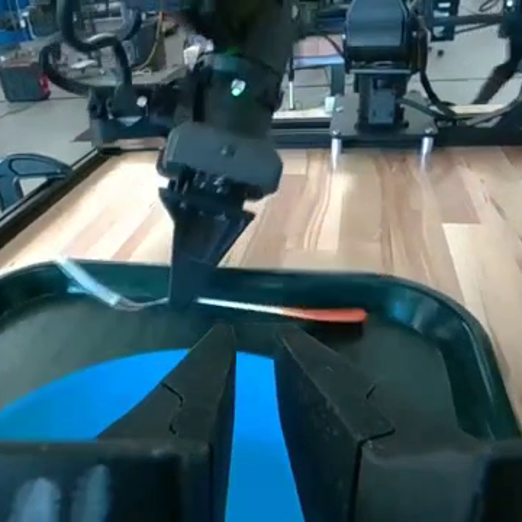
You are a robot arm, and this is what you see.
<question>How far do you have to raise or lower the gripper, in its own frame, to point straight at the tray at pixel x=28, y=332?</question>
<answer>Down: 106 mm.</answer>
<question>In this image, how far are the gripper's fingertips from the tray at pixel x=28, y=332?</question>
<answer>Approx. 274 mm.</answer>
